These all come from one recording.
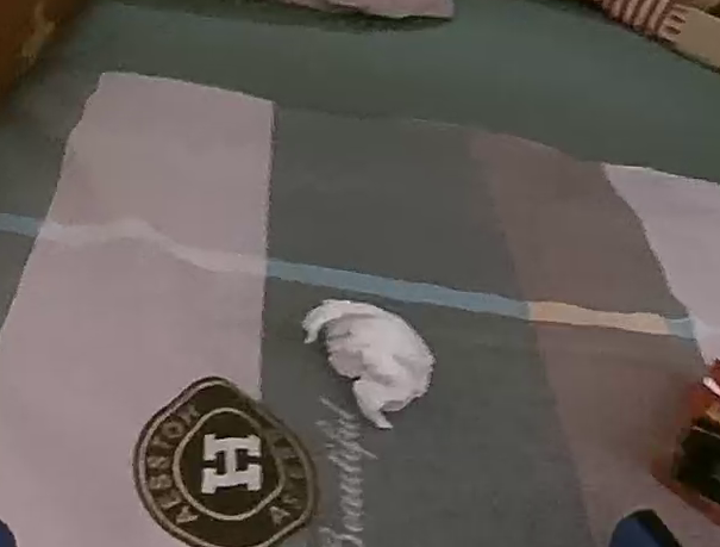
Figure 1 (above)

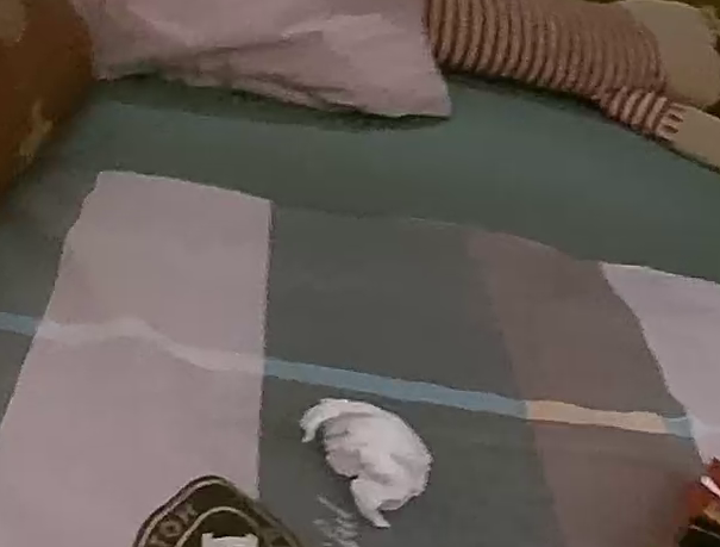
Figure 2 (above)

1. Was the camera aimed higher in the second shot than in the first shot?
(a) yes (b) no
(a)
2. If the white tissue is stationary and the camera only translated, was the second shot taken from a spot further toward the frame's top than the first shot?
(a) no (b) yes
(b)
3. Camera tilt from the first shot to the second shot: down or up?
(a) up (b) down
(a)
